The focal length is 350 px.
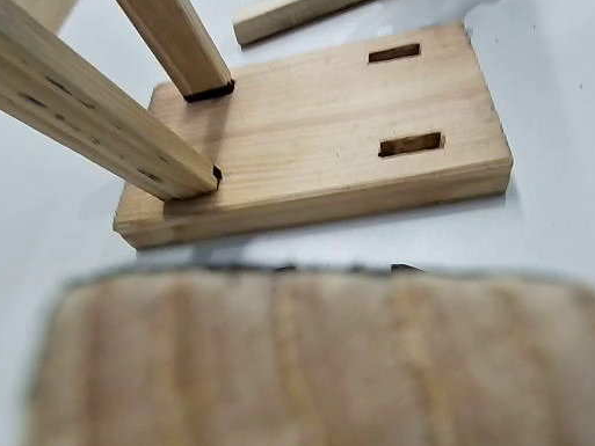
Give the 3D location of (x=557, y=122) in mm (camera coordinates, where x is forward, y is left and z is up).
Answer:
(215, -165, 64)

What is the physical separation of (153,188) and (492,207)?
0.195m

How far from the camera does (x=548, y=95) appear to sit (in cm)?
22.8

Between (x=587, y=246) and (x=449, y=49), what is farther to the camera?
(x=449, y=49)

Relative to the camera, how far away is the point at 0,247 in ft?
0.980

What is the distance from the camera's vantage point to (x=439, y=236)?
7.59 inches

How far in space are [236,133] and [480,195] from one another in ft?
0.532

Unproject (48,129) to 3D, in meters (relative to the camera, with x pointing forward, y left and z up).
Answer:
(0.161, 0.103, 0.038)

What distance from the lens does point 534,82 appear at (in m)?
0.237

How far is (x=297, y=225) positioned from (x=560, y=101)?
192 mm

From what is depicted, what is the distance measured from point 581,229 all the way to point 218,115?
238 mm

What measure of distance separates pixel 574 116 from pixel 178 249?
0.270 m

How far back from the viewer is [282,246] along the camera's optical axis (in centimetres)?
22.0

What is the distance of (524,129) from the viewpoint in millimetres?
218

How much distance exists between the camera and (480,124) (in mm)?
202

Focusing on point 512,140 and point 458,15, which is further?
point 458,15

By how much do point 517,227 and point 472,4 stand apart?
0.726 feet

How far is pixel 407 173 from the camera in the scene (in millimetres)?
197

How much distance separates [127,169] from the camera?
0.193 meters

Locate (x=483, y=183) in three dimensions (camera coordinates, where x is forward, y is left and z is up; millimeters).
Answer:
(194, -106, 23)

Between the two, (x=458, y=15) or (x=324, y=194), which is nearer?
(x=324, y=194)
